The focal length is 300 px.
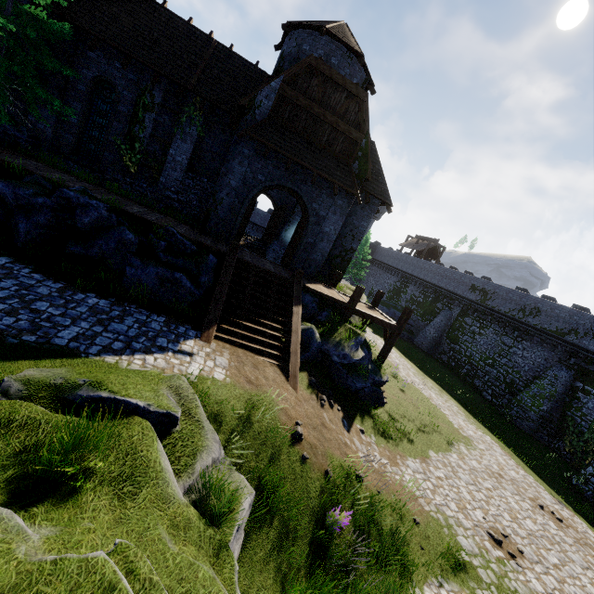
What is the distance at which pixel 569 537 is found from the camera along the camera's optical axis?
38.1 ft

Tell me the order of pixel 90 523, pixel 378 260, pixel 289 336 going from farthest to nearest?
pixel 378 260 → pixel 289 336 → pixel 90 523

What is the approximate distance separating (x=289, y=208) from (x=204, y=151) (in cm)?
1052

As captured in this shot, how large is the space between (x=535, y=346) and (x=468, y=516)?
2218cm

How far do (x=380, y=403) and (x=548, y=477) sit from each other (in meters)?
11.4

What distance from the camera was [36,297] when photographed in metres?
7.18

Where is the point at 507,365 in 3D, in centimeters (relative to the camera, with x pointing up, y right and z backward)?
(-634, 1954, -2761)

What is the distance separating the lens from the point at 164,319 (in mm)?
9016

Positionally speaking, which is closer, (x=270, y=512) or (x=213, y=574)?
(x=213, y=574)

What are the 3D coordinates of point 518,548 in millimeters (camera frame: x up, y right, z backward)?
(-8179, 7185, -9641)

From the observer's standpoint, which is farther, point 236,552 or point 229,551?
point 236,552

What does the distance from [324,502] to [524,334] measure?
93.3 ft

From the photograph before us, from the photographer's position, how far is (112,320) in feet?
25.3

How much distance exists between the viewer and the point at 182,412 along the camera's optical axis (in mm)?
5547

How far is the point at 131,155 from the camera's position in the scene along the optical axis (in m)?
14.9

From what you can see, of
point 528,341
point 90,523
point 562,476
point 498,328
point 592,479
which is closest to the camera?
point 90,523

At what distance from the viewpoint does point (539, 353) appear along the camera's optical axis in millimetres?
25547

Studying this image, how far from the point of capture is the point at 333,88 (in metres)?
13.5

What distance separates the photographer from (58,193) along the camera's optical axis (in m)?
9.08

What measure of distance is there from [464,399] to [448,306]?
15766mm

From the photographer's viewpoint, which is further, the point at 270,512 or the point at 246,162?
the point at 246,162

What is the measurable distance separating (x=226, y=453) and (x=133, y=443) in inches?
97.7

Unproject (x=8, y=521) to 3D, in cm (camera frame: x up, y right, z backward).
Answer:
(-202, -260, -268)
